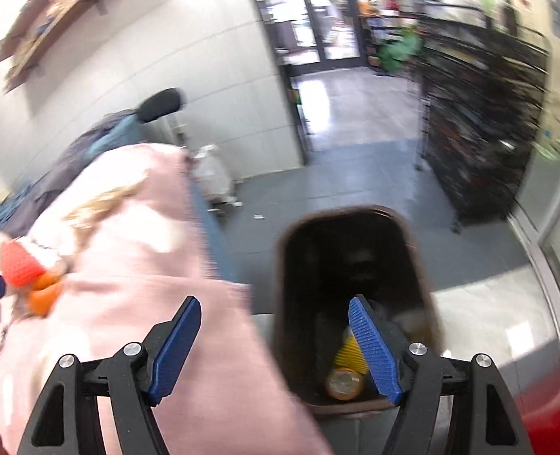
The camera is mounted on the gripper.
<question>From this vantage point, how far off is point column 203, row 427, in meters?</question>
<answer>Estimated at 0.116 m.</answer>
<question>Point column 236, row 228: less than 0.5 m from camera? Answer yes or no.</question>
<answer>no</answer>
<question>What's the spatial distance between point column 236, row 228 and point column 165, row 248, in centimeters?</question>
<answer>Around 103.8 cm, point to point.</answer>
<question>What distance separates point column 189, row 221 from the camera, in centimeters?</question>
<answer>32.0 cm from the camera.</answer>
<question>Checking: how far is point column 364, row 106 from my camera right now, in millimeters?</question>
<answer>2246 mm from the camera.</answer>
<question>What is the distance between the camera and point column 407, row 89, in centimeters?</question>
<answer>Roughly 242.6 cm from the viewpoint.</answer>
